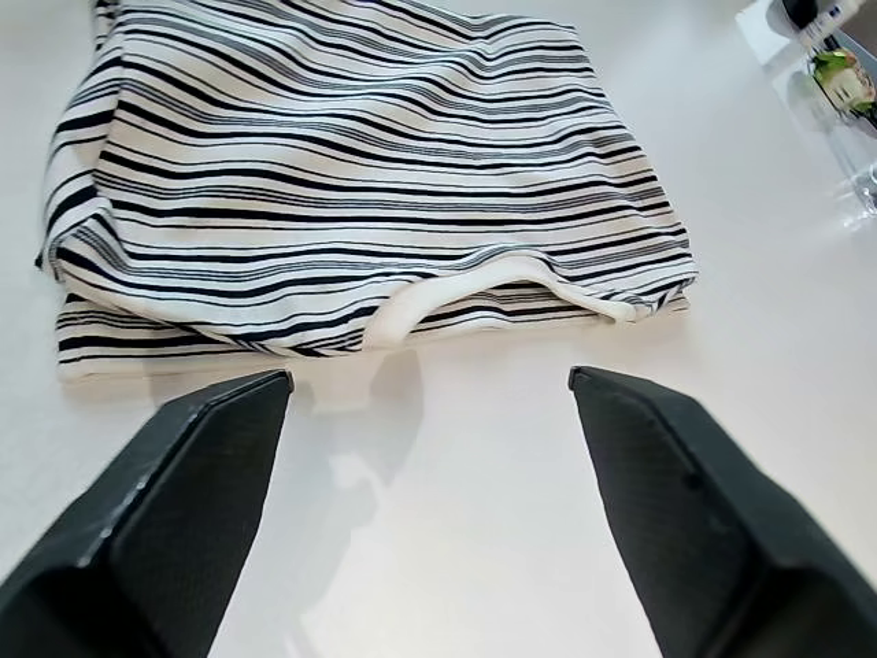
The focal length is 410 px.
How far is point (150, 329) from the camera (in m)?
0.15
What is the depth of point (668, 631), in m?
0.07
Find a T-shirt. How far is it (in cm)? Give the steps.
Position in the image: (356, 177)
Edges: (45, 205), (670, 205)
Size in pixels = 670 - 45 = 625 px
Actual size: about 34.3 cm
Depth = focal length * actual size / size in pixels = 410 * 34.3 / 625 = 22.5 cm
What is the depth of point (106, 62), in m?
0.18
